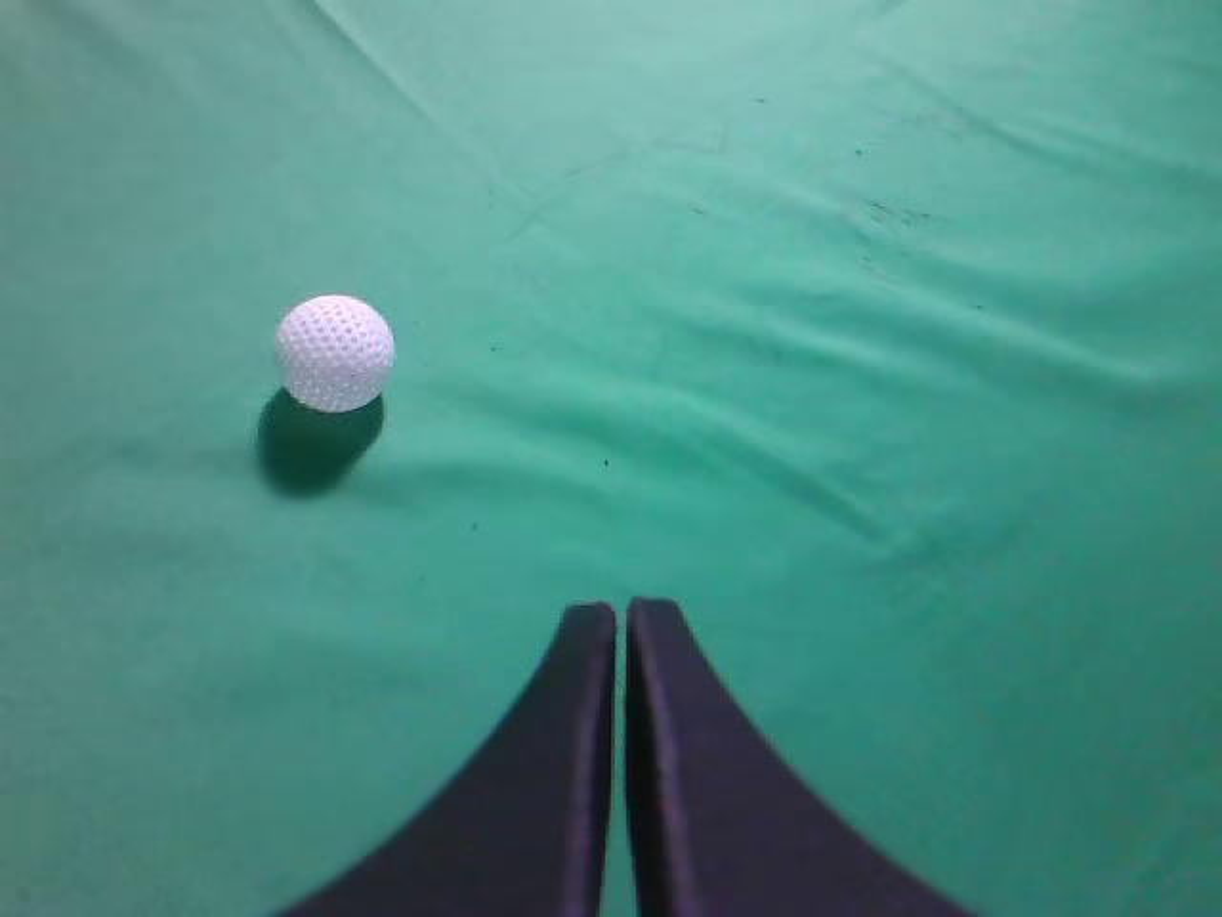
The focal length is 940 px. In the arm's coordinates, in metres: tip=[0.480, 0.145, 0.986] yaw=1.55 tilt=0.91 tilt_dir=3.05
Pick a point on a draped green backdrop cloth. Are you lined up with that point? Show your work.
Draped green backdrop cloth: at (804, 314)
Going straight down, the gripper lands at: (562, 853)
Gap right in the image ≈ 0.095 m
Gap up in the image ≈ 0.206 m
Image right, in the arm's axes = (cos(yaw), sin(yaw)) = (cos(1.55), sin(1.55)) = (0.021, 1.000)
Image up, in the arm's axes = (-sin(yaw), cos(yaw)) = (-1.000, 0.021)
Move = gap right × image right + gap up × image up = 0.095 × (0.021, 1.000) + 0.206 × (-1.000, 0.021) = (-0.204, 0.099) m
Target = tip + move = (0.480, 0.145) + (-0.204, 0.099) = (0.276, 0.244) m
Length of the move = √((-0.204)² + 0.099²) = 0.227 m
Lined up (within 0.02 m)? 0.227 ≥ 0.02, so no
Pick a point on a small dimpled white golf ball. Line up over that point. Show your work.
Small dimpled white golf ball: at (333, 342)
Going straight down, the gripper lands at: (562, 853)
Gap right in the image ≈ -0.081 m
Gap up in the image ≈ 0.146 m
Image right, in the arm's axes = (cos(yaw), sin(yaw)) = (cos(1.55), sin(1.55)) = (0.021, 1.000)
Image up, in the arm's axes = (-sin(yaw), cos(yaw)) = (-1.000, 0.021)
Move = gap right × image right + gap up × image up = -0.081 × (0.021, 1.000) + 0.146 × (-1.000, 0.021) = (-0.148, -0.078) m
Target = tip + move = (0.480, 0.145) + (-0.148, -0.078) = (0.332, 0.067) m
Length of the move = √((-0.148)² + (-0.078)²) = 0.167 m
Lined up to begin with (within 0.02 m)? 0.167 ≥ 0.02, so no
